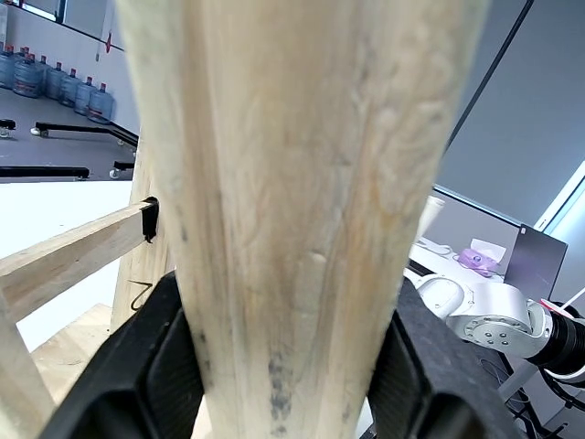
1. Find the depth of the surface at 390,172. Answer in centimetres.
4.7 cm
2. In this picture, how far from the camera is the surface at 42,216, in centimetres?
36.4 cm
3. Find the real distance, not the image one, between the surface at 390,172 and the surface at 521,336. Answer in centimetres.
34.0 cm
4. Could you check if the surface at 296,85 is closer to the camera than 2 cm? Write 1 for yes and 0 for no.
0
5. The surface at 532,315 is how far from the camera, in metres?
0.300 m
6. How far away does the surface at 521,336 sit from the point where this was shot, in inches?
11.2 in
